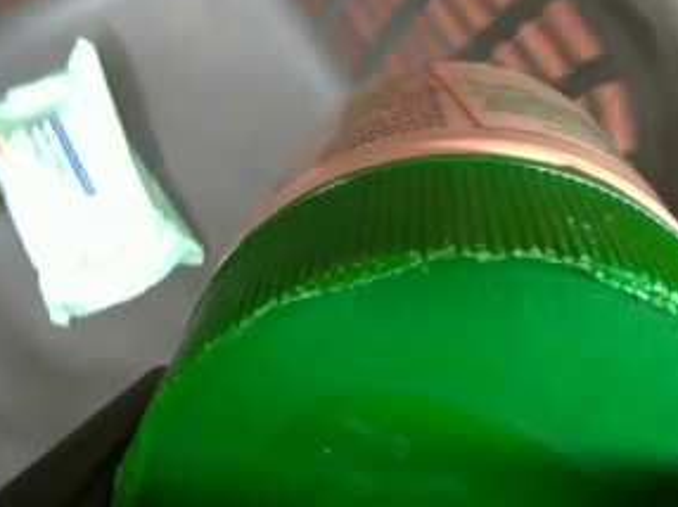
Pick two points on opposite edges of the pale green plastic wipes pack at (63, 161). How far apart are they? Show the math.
Real size ≈ 12.3 cm
Edge pixels: (24, 86), (132, 294)
Size in the image = √((132 − 24)² + (294 − 86)²) = 234 px
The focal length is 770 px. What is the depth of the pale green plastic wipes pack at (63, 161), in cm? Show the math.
Distance from the camera = focal length × real size ÷ size in the image = 770 × 12.3 ÷ 234 = 40.5 cm
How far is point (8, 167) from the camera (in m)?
0.379
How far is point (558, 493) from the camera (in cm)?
6.8
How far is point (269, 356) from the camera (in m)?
0.065
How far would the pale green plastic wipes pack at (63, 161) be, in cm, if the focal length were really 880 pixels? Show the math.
Distance from the camera = focal length × real size ÷ size in the image = 880 × 12.3 ÷ 234 = 46.3 cm
